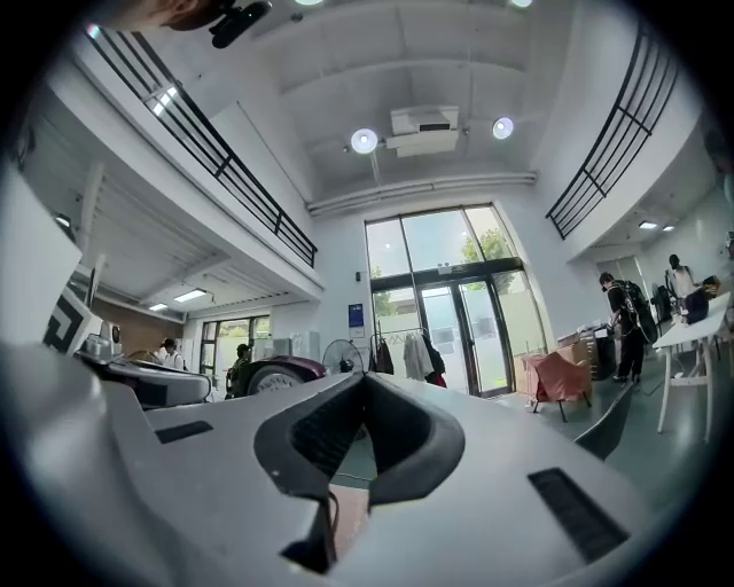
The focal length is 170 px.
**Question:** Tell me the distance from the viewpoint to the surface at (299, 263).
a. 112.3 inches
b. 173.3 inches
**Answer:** a

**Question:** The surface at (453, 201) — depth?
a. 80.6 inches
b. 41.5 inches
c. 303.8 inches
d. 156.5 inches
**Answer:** d

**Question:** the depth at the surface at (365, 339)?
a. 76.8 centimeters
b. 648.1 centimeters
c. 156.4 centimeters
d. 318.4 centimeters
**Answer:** d

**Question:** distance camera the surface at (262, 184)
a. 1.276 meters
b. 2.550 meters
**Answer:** b

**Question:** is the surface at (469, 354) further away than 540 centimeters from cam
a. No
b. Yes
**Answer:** a

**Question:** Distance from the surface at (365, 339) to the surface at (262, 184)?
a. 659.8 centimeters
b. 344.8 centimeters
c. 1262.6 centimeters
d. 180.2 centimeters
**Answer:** b

